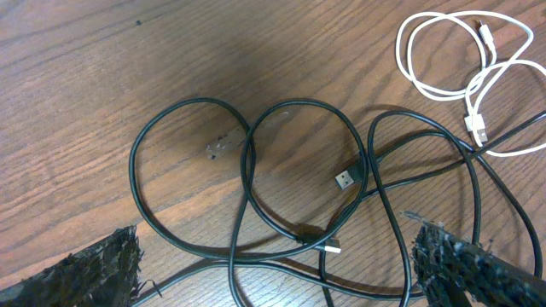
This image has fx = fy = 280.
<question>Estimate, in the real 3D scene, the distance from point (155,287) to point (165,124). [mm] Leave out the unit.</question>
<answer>138</answer>
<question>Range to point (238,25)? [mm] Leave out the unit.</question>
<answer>272</answer>
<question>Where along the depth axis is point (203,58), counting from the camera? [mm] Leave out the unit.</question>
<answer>264</answer>
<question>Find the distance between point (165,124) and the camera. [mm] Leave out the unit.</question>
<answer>250</answer>
